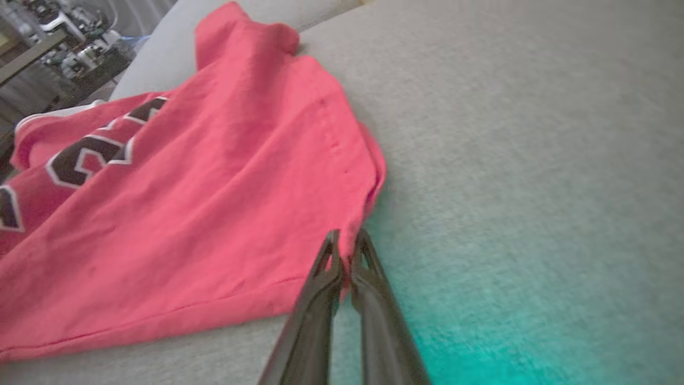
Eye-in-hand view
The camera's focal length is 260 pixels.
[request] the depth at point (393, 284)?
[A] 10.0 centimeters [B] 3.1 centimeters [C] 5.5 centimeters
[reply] A
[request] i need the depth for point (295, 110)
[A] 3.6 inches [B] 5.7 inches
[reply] B
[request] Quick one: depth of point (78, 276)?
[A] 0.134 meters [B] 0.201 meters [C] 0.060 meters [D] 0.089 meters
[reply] A
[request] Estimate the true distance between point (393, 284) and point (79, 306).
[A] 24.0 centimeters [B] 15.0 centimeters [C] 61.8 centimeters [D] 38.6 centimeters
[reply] B
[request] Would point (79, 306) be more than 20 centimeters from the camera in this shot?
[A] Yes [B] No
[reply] B
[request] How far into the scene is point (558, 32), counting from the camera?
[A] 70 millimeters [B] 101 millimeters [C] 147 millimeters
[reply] C
